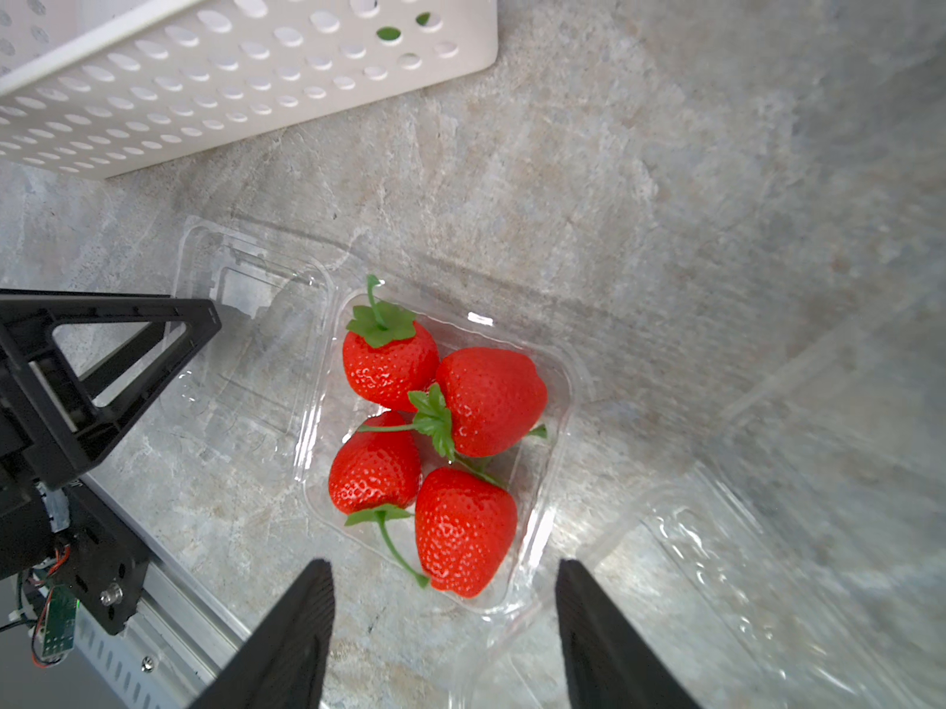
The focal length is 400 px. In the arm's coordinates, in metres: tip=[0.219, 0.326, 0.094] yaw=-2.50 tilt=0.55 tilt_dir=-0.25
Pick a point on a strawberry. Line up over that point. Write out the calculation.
Strawberry: pixel (466, 513)
Going straight down, the gripper lands at: (511, 489)
Gap right in the image ≈ -0.012 m
Gap up in the image ≈ -0.005 m
Image right, in the arm's axes = (cos(yaw), sin(yaw)) = (cos(-2.50), sin(-2.50)) = (-0.801, -0.598)
Image up, in the arm's axes = (-sin(yaw), cos(yaw)) = (0.598, -0.801)
Move = gap right × image right + gap up × image up = -0.012 × (-0.801, -0.598) + (-0.005) × (0.598, -0.801) = (0.007, 0.011) m
Goal = tip + move = (0.219, 0.326) + (0.007, 0.011) = (0.226, 0.337) m
Length of the move = √(0.007² + 0.011²) = 0.013 m
Lined up already (within 0.02 m)? 0.013 < 0.02, so yes
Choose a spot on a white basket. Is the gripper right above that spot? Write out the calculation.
White basket: pixel (190, 75)
Going straight down, the gripper lands at: (511, 489)
Gap right in the image ≈ -0.115 m
Gap up in the image ≈ 0.146 m
Image right, in the arm's axes = (cos(yaw), sin(yaw)) = (cos(-2.50), sin(-2.50)) = (-0.801, -0.598)
Image up, in the arm's axes = (-sin(yaw), cos(yaw)) = (0.598, -0.801)
Move = gap right × image right + gap up × image up = -0.115 × (-0.801, -0.598) + 0.146 × (0.598, -0.801) = (0.179, -0.048) m
Goal = tip + move = (0.219, 0.326) + (0.179, -0.048) = (0.398, 0.278) m
Length of the move = √(0.179² + (-0.048)²) = 0.185 m
Lined up (within 0.02 m)? 0.185 ≥ 0.02, so no
